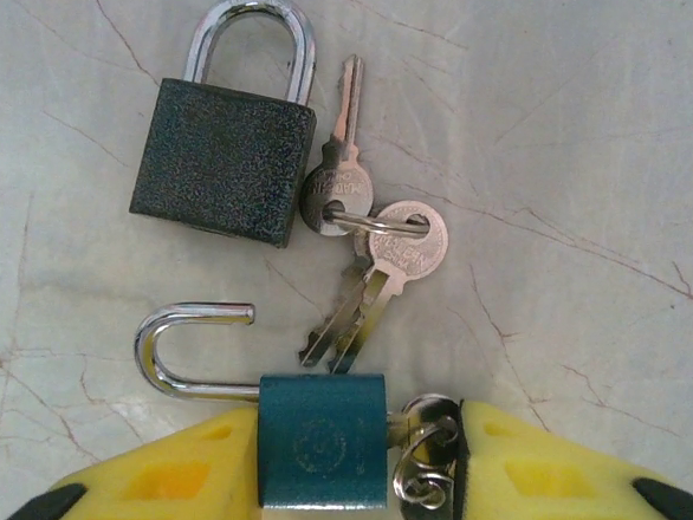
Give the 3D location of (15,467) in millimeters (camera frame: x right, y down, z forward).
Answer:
(-72, 45, 100)

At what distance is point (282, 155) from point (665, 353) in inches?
3.46

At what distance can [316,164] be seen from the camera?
0.100m

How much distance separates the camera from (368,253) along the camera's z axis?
0.097 meters

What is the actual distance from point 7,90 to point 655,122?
0.469 ft

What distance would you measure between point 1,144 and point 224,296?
6.2cm

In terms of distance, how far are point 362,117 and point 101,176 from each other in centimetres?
5.9

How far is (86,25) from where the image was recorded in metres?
0.104

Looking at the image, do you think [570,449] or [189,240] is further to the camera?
[189,240]

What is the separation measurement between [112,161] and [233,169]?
0.110ft

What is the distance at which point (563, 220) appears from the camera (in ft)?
0.319

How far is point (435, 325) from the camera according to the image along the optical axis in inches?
3.84

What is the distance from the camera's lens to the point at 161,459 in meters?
0.070

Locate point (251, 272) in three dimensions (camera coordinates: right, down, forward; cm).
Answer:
(-2.0, 0.3, 10.0)

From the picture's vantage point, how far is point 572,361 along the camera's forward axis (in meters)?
0.096

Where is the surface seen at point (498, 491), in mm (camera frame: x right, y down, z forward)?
(20, 31, 62)

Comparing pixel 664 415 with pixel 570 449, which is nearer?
pixel 570 449

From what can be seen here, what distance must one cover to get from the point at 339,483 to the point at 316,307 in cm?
3.4

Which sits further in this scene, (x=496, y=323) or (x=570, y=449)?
(x=496, y=323)

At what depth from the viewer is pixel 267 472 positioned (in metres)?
0.082

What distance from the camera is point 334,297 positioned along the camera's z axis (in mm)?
99
